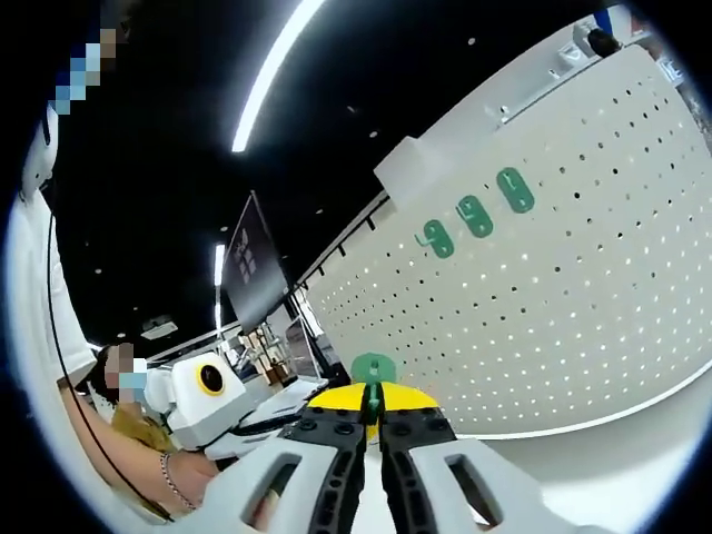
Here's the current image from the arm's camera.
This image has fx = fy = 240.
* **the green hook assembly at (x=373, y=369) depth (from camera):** 12.4 cm
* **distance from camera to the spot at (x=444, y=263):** 25.9 cm
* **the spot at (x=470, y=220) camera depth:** 22.3 cm
